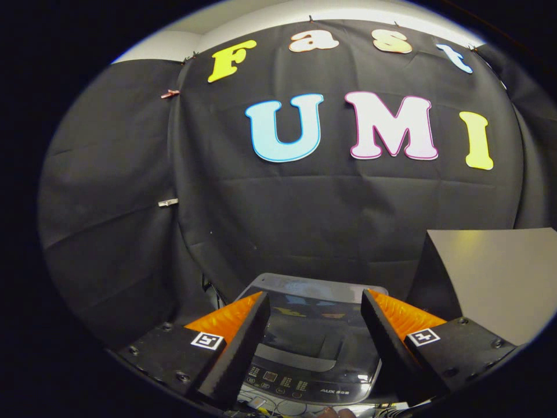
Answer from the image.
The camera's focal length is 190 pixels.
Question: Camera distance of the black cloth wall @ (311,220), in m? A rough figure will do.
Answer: 0.73

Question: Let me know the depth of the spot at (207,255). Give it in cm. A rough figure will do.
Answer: 97

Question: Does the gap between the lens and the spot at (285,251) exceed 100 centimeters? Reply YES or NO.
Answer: NO

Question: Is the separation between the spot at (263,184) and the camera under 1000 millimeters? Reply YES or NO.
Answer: YES

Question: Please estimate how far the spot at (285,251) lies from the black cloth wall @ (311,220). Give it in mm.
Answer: 199

